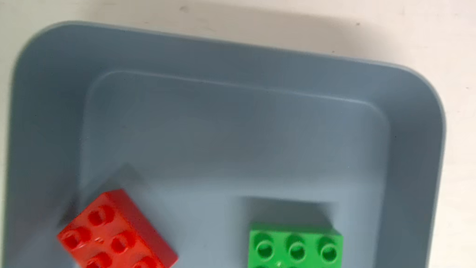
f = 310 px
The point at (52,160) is 2.0 centimeters above the work surface.
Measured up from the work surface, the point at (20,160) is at 3.6 centimeters.
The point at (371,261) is 0.0 centimeters above the work surface.
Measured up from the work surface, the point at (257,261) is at 2.1 centimeters.
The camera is 17.6 centimeters above the work surface.
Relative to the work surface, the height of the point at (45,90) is 2.7 centimeters.
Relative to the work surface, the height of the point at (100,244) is 2.2 centimeters.
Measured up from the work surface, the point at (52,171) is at 2.0 centimeters.
